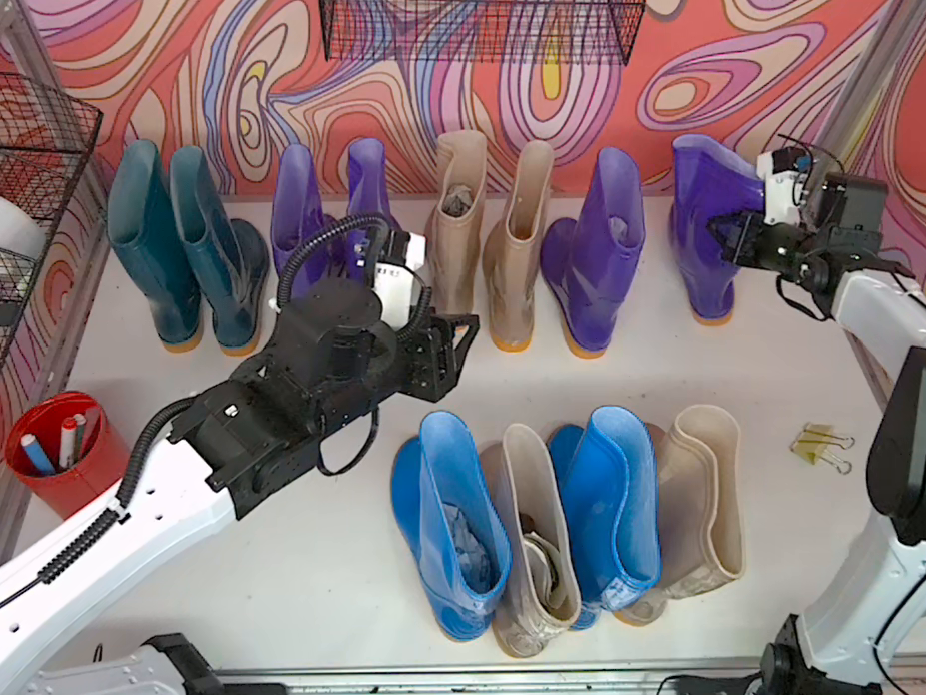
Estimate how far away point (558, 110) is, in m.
1.15
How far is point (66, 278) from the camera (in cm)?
115.4
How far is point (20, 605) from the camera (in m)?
0.42
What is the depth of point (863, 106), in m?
1.09
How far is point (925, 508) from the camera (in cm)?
51.3
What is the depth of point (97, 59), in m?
1.05
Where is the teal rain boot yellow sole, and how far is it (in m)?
(152, 249), 0.834 m
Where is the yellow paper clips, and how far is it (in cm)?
(822, 437), 93.2 cm
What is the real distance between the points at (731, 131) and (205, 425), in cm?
98.8
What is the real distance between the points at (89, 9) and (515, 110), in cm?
62.4
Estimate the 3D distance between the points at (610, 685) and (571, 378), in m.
0.37
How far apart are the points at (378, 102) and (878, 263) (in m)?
0.71
